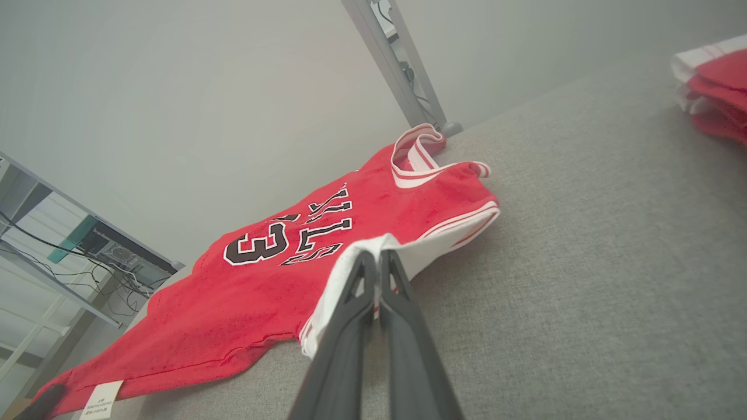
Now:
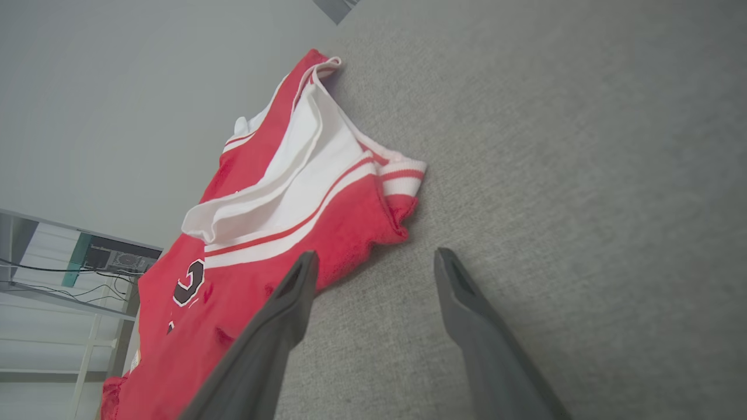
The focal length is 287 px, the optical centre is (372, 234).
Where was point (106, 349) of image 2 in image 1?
[54, 334]
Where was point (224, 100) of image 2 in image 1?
[287, 154]
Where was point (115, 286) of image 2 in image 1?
[94, 273]
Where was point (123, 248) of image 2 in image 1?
[122, 242]
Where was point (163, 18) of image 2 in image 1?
[266, 78]
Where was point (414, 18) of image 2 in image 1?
[517, 200]
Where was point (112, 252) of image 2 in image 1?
[110, 241]
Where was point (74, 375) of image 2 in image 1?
[9, 352]
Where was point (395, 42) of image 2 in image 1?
hidden
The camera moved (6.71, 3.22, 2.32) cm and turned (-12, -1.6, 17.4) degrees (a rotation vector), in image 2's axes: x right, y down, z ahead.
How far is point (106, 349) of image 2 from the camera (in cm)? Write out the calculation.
Same point in image 1: (54, 334)
Lens distortion: too large to triangulate
Depth by eye ≈ 160.3 cm
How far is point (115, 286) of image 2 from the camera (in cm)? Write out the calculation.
Same point in image 1: (94, 273)
Lens distortion: too large to triangulate
Depth by eye ≈ 143.9 cm
